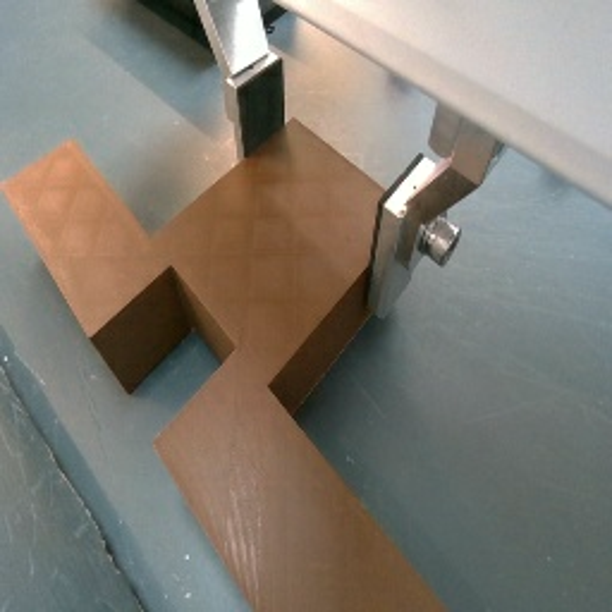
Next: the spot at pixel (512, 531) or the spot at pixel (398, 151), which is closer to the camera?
The spot at pixel (512, 531).
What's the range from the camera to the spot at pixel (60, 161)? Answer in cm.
15.7 cm.
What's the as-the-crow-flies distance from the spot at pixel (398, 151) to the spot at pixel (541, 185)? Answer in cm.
6.9 cm.
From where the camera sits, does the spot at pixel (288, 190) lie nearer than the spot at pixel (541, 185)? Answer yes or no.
Yes.
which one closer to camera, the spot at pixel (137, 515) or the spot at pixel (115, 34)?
The spot at pixel (137, 515).
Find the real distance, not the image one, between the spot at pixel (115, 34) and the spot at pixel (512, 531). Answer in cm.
29.8 cm.
